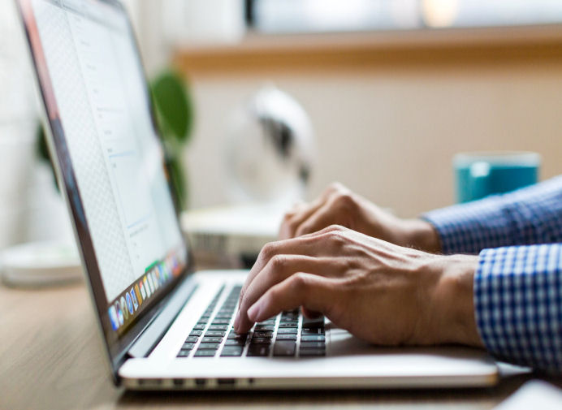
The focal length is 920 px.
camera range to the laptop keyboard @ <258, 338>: 60.0 centimeters.
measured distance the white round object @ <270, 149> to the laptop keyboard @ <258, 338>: 49.4 centimeters.
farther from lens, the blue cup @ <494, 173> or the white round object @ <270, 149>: The white round object.
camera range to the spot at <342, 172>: 140.5 centimeters.
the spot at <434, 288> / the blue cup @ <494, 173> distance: 35.9 centimeters.
